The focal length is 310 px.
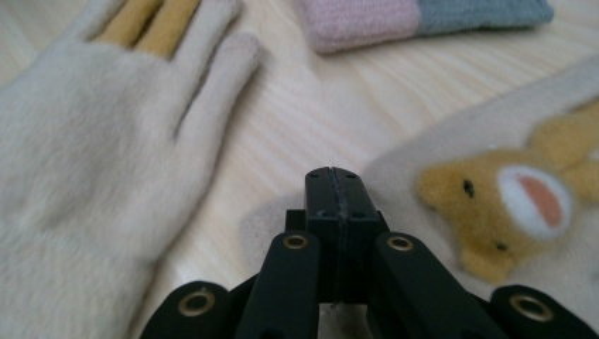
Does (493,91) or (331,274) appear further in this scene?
(493,91)

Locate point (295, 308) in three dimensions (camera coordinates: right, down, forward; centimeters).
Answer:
(-0.1, 2.3, 5.1)

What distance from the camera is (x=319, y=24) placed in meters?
0.139

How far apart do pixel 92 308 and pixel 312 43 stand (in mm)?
138

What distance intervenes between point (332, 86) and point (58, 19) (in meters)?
0.165

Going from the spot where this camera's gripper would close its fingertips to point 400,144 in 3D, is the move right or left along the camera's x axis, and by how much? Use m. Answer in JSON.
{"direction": "right", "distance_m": 0.036}

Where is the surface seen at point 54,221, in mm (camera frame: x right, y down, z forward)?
(-86, 18, 108)

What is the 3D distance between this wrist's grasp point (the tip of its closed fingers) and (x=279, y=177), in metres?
0.026

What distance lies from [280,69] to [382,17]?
5.3cm

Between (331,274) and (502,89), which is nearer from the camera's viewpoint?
(331,274)

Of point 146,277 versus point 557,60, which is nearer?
point 146,277

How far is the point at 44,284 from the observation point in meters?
0.100

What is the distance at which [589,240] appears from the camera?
11.5 centimetres

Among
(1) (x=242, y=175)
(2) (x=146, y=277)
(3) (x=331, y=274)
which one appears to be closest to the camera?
(3) (x=331, y=274)

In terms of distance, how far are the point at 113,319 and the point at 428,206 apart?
4.35 inches

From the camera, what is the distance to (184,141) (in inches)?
5.21

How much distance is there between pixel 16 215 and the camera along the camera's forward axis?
0.104 metres

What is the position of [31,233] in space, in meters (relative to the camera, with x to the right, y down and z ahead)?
(-0.092, 0.022, 0.105)

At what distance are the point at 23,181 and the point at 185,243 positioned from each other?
0.195 feet

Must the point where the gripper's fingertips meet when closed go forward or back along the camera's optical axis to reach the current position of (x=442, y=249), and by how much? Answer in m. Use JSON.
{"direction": "back", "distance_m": 0.019}

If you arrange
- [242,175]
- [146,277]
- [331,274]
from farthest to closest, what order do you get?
[242,175] → [146,277] → [331,274]

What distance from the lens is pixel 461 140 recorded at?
0.130 meters

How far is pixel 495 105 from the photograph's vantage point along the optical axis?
13.9 centimetres

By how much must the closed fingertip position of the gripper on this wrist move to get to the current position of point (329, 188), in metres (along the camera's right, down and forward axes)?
(0.000, -0.001, -0.023)

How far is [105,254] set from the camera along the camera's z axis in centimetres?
10.9

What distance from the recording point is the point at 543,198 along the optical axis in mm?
98
